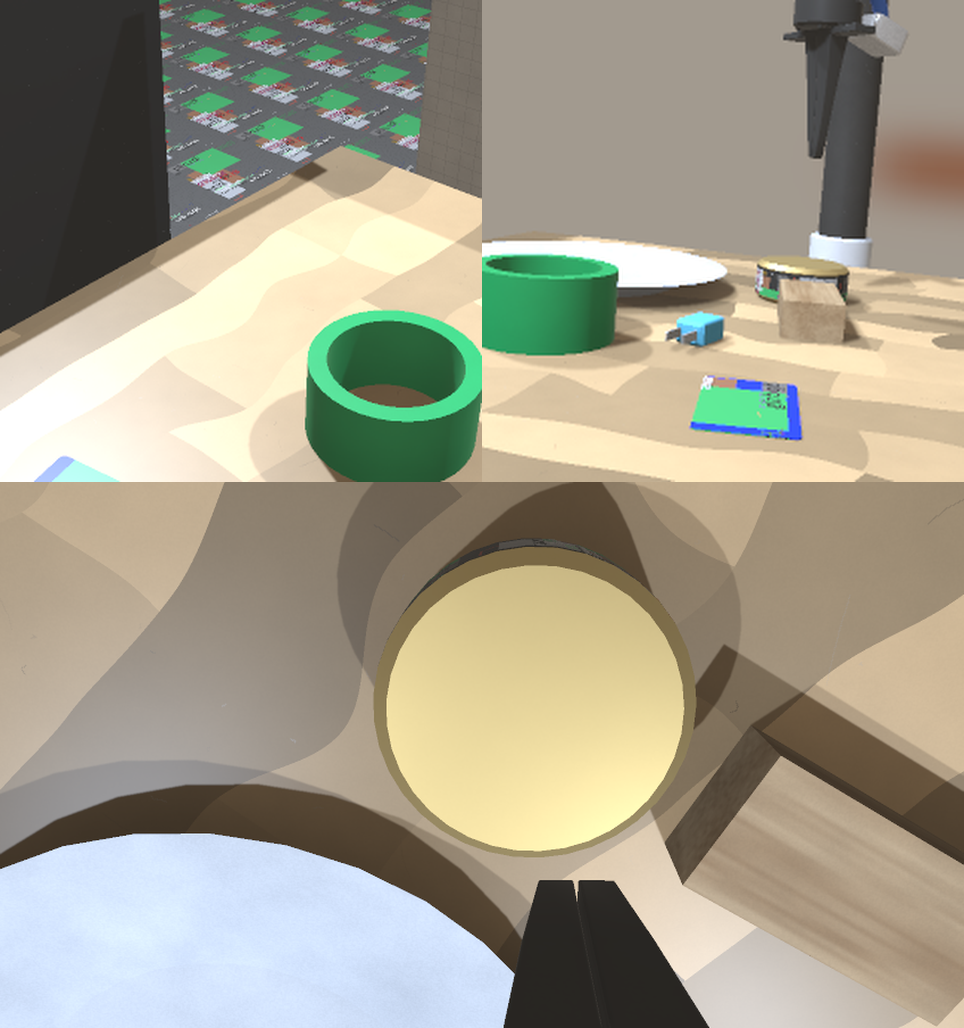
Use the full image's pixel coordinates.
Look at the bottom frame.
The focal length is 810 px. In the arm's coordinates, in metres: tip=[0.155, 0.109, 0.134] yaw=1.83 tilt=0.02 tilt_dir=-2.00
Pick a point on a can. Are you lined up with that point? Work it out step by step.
Can: at (534, 700)
Going straight down, the gripper lands at: (542, 713)
Error right in the image ≈ -0.003 m
Error up in the image ≈ 0.004 m
Image right, in the arm's axes = (cos(yaw), sin(yaw)) = (cos(1.83), sin(1.83)) = (-0.256, 0.967)
Image up, in the arm's axes = (-sin(yaw), cos(yaw)) = (-0.967, -0.256)
Move = error right * image right + error up * image up = -0.003 * (-0.256, 0.967) + 0.004 * (-0.967, -0.256) = (-0.003, -0.004) m
Goal = tip + move = (0.155, 0.109) + (-0.003, -0.004) = (0.152, 0.105) m
Length of the move = sqrt((-0.003)^2 + (-0.004)^2) = 0.005 m
Lined up (within 0.02 m)? 0.005 < 0.02, so yes
